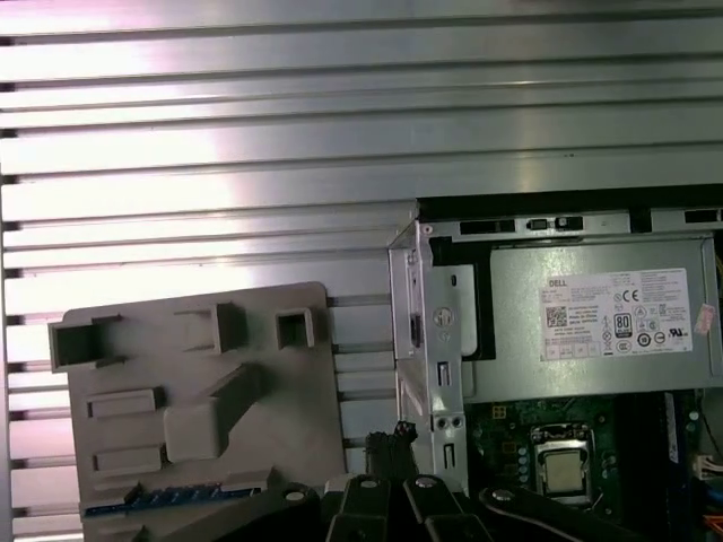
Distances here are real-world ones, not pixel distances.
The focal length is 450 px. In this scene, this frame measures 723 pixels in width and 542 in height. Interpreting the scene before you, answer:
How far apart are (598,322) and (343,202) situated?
223mm

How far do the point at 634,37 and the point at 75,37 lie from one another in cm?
48.8

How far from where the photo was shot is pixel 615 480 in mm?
363

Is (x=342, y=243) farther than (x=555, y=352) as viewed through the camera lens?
Yes

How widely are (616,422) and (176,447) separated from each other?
0.336 metres

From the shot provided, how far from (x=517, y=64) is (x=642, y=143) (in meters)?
0.129

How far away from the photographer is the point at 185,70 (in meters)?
0.383

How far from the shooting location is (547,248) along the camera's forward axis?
224 millimetres

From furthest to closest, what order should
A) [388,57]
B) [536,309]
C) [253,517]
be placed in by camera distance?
[388,57]
[536,309]
[253,517]

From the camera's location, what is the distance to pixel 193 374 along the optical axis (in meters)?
0.366

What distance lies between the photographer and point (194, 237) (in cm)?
37.8

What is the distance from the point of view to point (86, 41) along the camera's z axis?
1.256 feet

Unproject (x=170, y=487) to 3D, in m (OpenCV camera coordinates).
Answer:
(-0.156, 0.172, 0.363)

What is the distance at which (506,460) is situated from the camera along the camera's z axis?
0.360 m

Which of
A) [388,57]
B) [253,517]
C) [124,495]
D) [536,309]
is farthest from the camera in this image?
[388,57]

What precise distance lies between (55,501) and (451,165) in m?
0.436

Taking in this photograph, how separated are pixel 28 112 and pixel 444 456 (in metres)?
0.430

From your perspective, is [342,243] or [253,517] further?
[342,243]

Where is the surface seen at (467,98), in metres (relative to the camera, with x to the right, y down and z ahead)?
(0.093, -0.155, 0.386)

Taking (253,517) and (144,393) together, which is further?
(144,393)

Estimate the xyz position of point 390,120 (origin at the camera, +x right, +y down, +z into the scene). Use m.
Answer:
(0.026, -0.135, 0.384)

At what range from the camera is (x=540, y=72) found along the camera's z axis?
38.8cm

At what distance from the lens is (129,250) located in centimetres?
37.6
